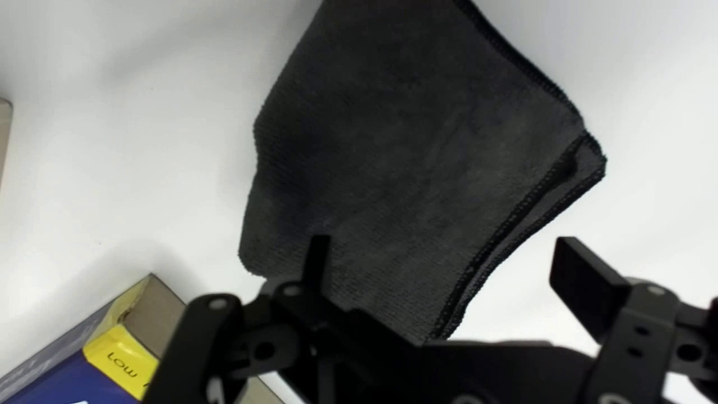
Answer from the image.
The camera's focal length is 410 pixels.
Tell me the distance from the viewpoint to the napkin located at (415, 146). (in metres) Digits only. 0.203
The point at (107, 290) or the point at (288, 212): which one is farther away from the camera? point at (107, 290)
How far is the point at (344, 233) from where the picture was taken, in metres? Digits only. 0.207
